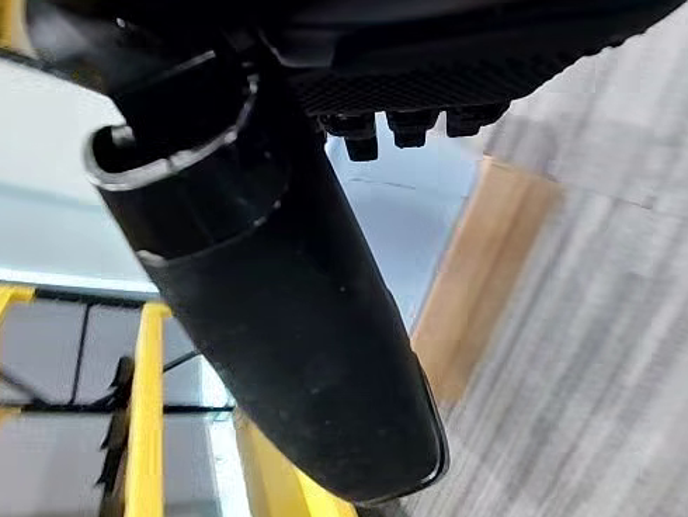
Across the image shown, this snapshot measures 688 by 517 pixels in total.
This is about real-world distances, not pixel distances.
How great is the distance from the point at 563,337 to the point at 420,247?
0.305 metres

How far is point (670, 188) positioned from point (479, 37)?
0.739 meters

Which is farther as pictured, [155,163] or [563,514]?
[563,514]

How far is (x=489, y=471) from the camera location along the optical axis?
0.818m

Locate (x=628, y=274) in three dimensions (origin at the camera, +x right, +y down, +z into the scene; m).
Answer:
(0.452, 0.025, 0.646)

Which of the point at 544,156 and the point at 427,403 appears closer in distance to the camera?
the point at 427,403

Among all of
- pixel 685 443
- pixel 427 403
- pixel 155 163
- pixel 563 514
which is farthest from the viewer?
pixel 563 514

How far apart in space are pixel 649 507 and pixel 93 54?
2.542 feet

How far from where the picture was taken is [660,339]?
0.587 metres

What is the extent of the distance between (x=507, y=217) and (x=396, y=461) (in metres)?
0.735

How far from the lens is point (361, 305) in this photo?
0.225 feet

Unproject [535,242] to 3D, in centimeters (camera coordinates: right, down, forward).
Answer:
(36.8, -3.2, 79.0)

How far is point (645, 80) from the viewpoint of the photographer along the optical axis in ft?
2.243

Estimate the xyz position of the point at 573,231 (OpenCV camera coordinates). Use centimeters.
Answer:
(42.1, -5.1, 75.2)

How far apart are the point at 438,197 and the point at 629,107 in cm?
36.6

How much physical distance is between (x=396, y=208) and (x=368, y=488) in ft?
1.981

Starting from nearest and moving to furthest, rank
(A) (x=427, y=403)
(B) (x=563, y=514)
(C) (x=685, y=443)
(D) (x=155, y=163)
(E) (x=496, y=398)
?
(D) (x=155, y=163) → (A) (x=427, y=403) → (C) (x=685, y=443) → (B) (x=563, y=514) → (E) (x=496, y=398)

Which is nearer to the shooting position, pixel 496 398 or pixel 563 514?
pixel 563 514

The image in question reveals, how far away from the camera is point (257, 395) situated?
0.237 feet

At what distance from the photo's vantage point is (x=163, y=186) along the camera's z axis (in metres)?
0.054

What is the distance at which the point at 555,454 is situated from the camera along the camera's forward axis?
0.700m

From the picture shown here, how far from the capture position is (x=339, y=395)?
0.232 ft

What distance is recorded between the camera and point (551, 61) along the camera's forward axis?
0.061 metres
